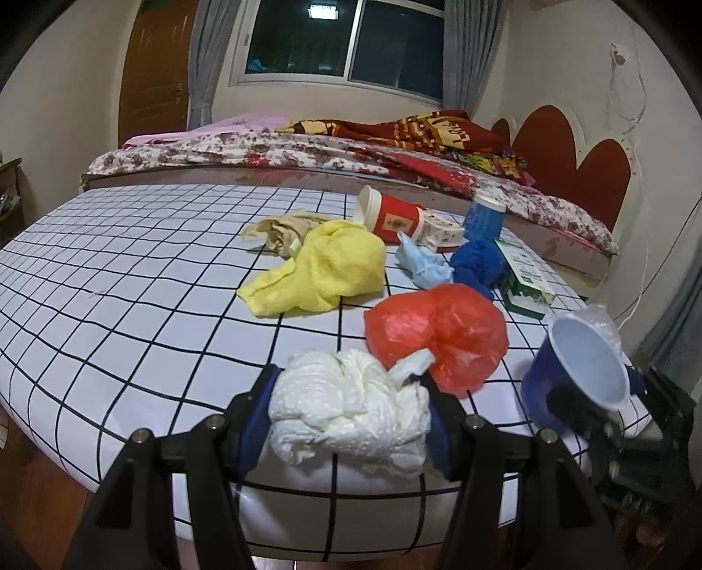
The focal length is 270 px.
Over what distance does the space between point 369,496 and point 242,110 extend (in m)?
2.207

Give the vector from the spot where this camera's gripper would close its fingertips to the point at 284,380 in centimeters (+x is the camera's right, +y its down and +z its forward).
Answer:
(-2.2, -0.4, -3.2)

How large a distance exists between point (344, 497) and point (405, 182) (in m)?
0.599

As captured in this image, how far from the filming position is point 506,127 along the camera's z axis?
1.338m

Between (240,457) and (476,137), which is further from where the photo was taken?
(476,137)

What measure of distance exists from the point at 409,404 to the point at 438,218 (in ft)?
1.156

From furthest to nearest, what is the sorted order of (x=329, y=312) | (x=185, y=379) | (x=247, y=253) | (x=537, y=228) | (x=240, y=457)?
(x=537, y=228), (x=247, y=253), (x=329, y=312), (x=185, y=379), (x=240, y=457)

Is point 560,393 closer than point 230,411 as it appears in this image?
No

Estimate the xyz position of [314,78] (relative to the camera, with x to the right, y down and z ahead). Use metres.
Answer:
(-0.202, -1.612, 1.458)

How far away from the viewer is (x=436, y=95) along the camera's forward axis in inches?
60.24

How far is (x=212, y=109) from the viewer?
4.893 ft

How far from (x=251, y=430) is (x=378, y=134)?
5.228 ft

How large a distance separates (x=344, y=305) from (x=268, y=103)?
2019 millimetres

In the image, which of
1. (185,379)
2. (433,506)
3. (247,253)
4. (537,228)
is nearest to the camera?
(433,506)

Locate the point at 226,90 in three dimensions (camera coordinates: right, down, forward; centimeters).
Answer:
(-86.9, -157.1, 142.7)

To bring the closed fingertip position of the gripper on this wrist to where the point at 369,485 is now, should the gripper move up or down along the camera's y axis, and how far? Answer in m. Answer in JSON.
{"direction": "down", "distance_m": 0.056}

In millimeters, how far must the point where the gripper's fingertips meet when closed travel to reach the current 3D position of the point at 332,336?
64

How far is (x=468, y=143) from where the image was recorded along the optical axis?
44.22 inches

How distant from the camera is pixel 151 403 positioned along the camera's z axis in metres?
0.120

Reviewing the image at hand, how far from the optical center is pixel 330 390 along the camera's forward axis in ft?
0.302

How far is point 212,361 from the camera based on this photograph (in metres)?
0.156

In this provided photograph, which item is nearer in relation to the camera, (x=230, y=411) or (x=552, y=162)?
(x=230, y=411)

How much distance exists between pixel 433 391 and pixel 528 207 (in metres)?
0.746

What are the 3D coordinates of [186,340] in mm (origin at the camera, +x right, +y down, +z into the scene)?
(-109, 29, 164)

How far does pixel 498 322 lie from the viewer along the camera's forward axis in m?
0.159

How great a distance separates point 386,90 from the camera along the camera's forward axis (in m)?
1.517

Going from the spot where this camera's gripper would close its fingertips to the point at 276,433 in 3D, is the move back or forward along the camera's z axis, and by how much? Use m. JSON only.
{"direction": "back", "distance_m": 0.043}
